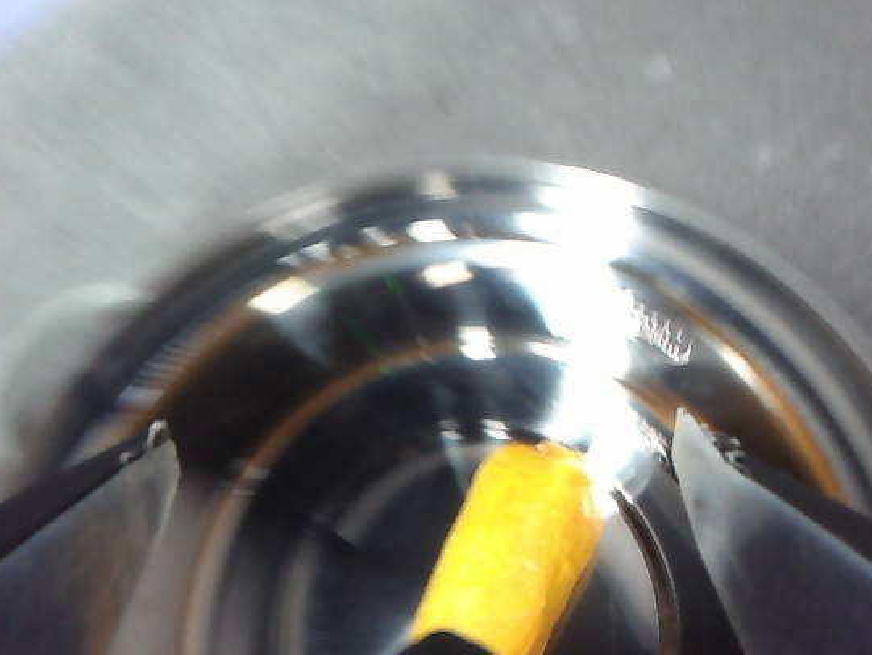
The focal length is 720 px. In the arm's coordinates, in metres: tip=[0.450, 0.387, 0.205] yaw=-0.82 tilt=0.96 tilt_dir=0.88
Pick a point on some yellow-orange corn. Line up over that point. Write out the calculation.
Yellow-orange corn: pixel (514, 549)
Going straight down, the gripper lands at: (484, 566)
Error right in the image ≈ 0.010 m
Error up in the image ≈ 0.005 m
Image right, in the arm's axes = (cos(yaw), sin(yaw)) = (cos(-0.82), sin(-0.82)) = (0.682, -0.731)
Image up, in the arm's axes = (-sin(yaw), cos(yaw)) = (0.731, 0.682)
Move = error right · image right + error up · image up = 0.010 · (0.682, -0.731) + 0.005 · (0.731, 0.682) = (0.010, -0.004) m
Target = tip + move = (0.450, 0.387) + (0.010, -0.004) = (0.460, 0.383) m
Distance to move = √(0.010² + (-0.004)²) = 0.011 m
Lined up to begin with (within 0.02 m)? 0.011 < 0.02, so yes
